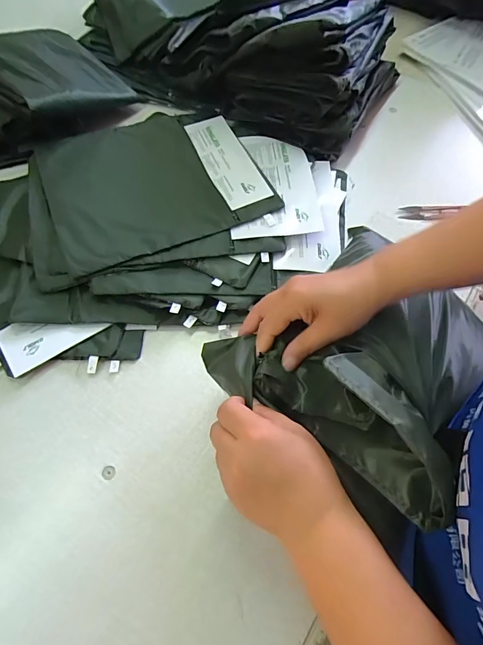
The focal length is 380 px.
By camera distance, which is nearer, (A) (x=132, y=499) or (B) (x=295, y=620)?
(B) (x=295, y=620)

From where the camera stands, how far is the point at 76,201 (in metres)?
0.512

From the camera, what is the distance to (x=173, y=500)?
385mm

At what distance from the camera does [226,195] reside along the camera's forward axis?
1.721ft

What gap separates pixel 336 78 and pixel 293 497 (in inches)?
21.13

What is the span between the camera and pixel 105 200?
0.515 meters

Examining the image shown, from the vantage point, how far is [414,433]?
0.262m

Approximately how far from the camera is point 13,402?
42.3 cm

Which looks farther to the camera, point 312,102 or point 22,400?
point 312,102

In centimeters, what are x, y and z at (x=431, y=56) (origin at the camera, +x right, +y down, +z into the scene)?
(37.5, -52.5, 74.7)

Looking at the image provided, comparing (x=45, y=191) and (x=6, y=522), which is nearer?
(x=6, y=522)

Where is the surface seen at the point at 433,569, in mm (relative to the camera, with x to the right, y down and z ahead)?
(150, 193, 296)

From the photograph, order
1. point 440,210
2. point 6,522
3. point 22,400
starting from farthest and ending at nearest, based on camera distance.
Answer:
point 440,210, point 22,400, point 6,522

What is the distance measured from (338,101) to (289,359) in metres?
0.432

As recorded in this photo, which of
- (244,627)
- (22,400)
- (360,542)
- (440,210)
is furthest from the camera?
(440,210)

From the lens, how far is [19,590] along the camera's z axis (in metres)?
0.352

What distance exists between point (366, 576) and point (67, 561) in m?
0.284

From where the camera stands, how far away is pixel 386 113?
2.258ft

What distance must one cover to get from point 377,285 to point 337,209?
27.2 centimetres

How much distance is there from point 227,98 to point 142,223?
26.6 cm

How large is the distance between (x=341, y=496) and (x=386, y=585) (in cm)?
5.4

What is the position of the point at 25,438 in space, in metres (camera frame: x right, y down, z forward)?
(-0.233, 0.125, 0.408)

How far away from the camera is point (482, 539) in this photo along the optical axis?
0.198 metres
